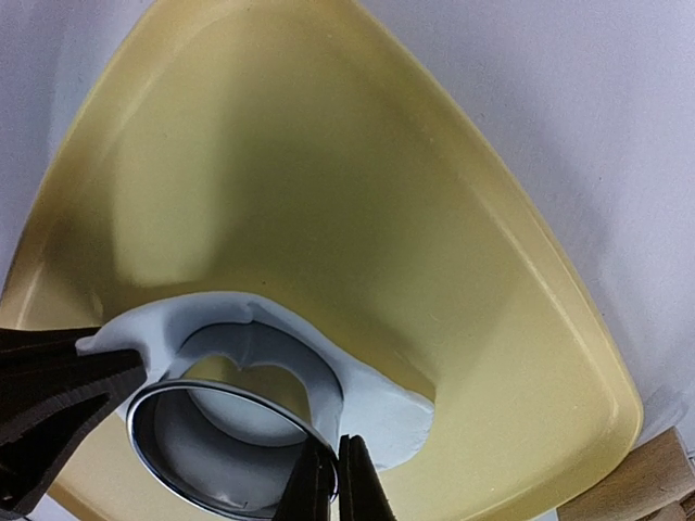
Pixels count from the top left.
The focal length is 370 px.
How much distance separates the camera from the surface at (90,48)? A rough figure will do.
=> Around 8 cm.
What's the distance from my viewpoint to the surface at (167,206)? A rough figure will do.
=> Around 10 cm.
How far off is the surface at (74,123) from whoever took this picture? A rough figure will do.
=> Around 9 cm.
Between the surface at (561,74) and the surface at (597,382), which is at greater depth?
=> The surface at (597,382).
